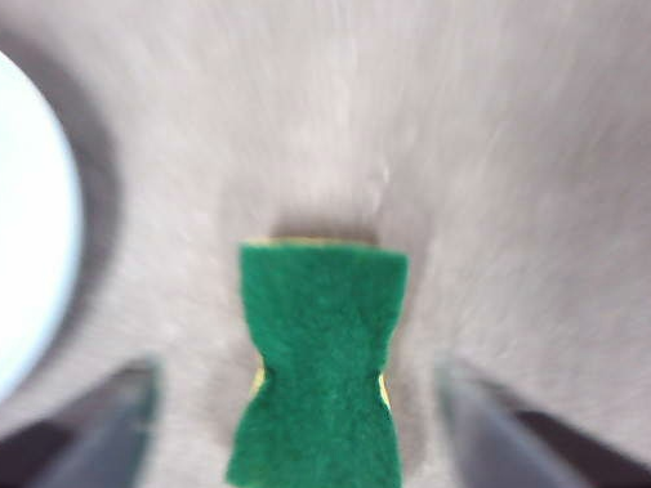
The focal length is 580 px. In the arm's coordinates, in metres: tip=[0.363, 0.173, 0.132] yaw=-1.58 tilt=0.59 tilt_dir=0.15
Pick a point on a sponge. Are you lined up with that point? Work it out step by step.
Sponge: pixel (322, 372)
Going straight down, the gripper lands at: (320, 369)
Offset right in the image ≈ 0.001 m
Offset up in the image ≈ -0.001 m
Image right, in the arm's axes = (cos(yaw), sin(yaw)) = (cos(-1.58), sin(-1.58)) = (-0.009, -1.000)
Image up, in the arm's axes = (-sin(yaw), cos(yaw)) = (1.000, -0.009)
Move = offset right × image right + offset up × image up = 0.001 × (-0.009, -1.000) + (-0.001) × (1.000, -0.009) = (-0.001, -0.001) m
Goal = tip + move = (0.363, 0.173) + (-0.001, -0.001) = (0.362, 0.172) m
Distance to move = √((-0.001)² + (-0.001)²) = 0.001 m
Lined up (within 0.02 m)? 0.001 < 0.02, so yes
